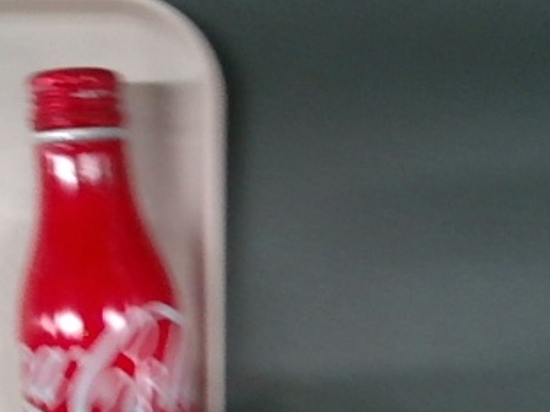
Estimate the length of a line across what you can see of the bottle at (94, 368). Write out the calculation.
Physical size ~ 4.9 cm
Endpoints: (23, 379), (185, 354)
Size in pixels = sqrt((185 - 23)**2 + (379 - 354)**2) = 164 px
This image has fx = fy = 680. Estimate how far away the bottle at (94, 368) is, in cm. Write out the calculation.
Depth = focal length * physical size / size in pixels = 680 * 4.9 / 164 = 20.3 cm
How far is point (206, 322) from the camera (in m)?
0.248
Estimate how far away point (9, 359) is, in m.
0.251
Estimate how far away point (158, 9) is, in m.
0.226
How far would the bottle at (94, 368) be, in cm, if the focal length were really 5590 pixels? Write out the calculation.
Depth = focal length * physical size / size in pixels = 5590 * 4.9 / 164 = 167.0 cm
